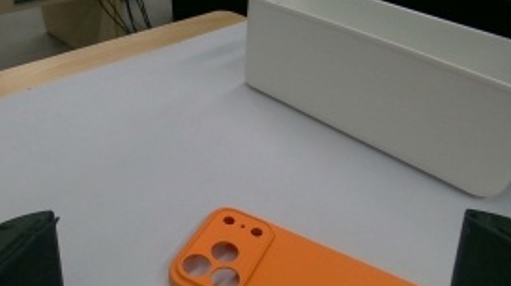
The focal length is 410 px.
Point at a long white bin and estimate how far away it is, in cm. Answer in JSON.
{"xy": [453, 96], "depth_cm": 29.4}
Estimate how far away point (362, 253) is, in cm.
27.5
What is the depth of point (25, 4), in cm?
132.8
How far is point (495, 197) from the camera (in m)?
0.33
